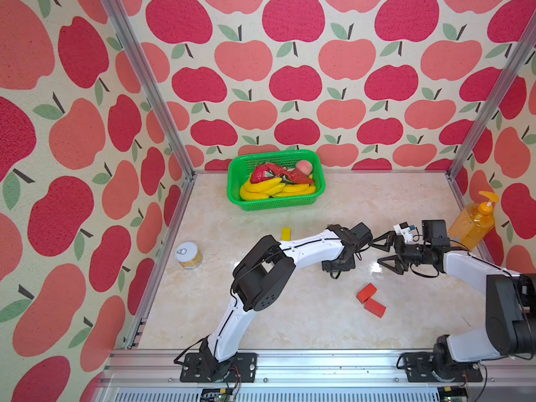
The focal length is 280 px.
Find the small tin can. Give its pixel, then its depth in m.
(187, 253), 0.918 m
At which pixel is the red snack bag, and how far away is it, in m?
(269, 171), 1.099 m
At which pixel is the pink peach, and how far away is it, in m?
(305, 166), 1.156 m
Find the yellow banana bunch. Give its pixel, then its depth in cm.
(267, 189), 106.4 cm
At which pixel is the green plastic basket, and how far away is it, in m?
(241, 165), 1.153 m
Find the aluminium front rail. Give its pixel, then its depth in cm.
(520, 387), 77.7 cm
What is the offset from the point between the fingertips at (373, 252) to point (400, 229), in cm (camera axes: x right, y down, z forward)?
8.8, -7.6, -0.1
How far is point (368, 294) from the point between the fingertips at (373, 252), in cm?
13.1
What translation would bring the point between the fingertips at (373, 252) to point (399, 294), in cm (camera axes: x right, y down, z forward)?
8.8, 13.6, 0.9
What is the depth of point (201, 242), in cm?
101.9
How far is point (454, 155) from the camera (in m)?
1.207
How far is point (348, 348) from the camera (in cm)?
79.4
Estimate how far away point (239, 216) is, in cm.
108.9
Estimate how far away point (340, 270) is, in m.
0.812
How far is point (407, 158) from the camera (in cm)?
123.0
